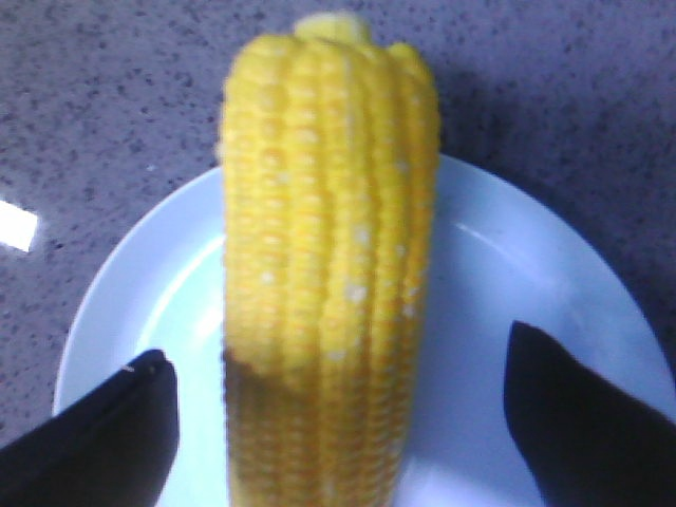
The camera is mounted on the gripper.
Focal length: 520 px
Input: Horizontally in the image, is the plate seen at <508, 263> on the left or the right of the corn seen at <330, 150>?
Output: right
Input: Thinking about the corn seen at <330, 150>, would the plate seen at <508, 263> need to go farther away from the camera or closer to the camera to end up in the same spot?
Output: closer
Input: Approaching the plate seen at <508, 263>: gripper up or down in frame?
Output: up
